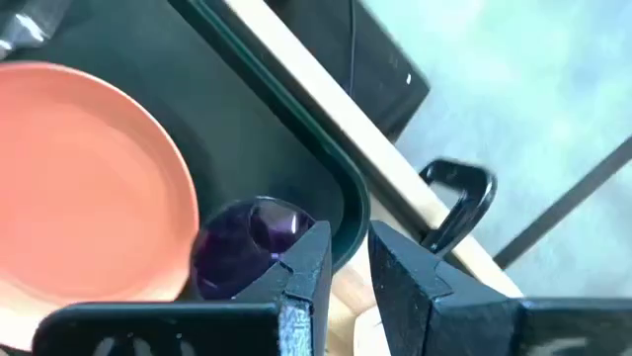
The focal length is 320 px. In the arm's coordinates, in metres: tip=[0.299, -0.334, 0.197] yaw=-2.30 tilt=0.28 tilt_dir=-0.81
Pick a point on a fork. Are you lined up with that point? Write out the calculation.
Fork: at (30, 30)
Where the gripper would land: (328, 180)
Error right in the image ≈ -0.262 m
Error up in the image ≈ 0.133 m
Image right, in the arm's axes = (cos(yaw), sin(yaw)) = (cos(-2.30), sin(-2.30)) = (-0.666, -0.746)
Image up, in the arm's axes = (-sin(yaw), cos(yaw)) = (0.746, -0.666)
Move = error right × image right + error up × image up = -0.262 × (-0.666, -0.746) + 0.133 × (0.746, -0.666) = (0.274, 0.107) m
Target = tip + move = (0.299, -0.334) + (0.274, 0.107) = (0.573, -0.227) m
Distance to move = √(0.274² + 0.107²) = 0.294 m
Lined up (within 0.02 m)? 0.294 ≥ 0.02, so no
